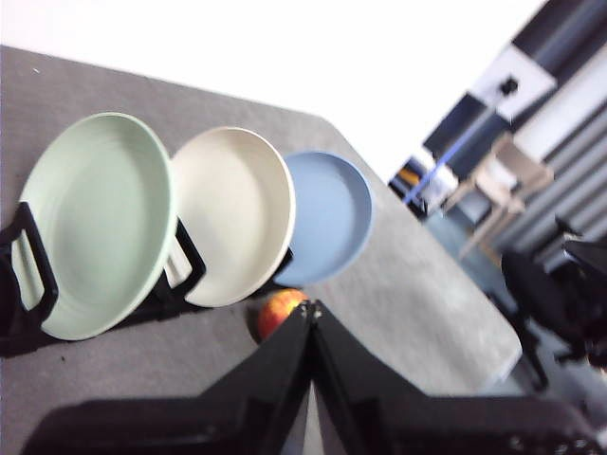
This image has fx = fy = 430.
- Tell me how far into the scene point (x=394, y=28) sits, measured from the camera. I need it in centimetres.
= 107.8
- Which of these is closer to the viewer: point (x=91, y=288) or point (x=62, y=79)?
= point (x=91, y=288)
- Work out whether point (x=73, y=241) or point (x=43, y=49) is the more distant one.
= point (x=43, y=49)
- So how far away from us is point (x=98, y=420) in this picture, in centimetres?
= 5.4
